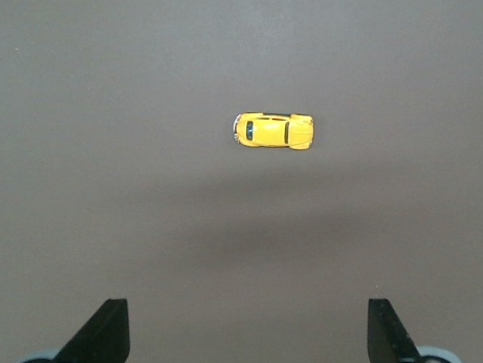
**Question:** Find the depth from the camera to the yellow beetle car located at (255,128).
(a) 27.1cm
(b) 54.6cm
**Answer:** (b) 54.6cm

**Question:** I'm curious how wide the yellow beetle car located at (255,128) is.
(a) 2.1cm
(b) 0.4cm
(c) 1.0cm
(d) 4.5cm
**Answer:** (d) 4.5cm

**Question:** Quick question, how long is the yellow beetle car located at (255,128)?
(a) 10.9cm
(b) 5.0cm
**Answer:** (a) 10.9cm

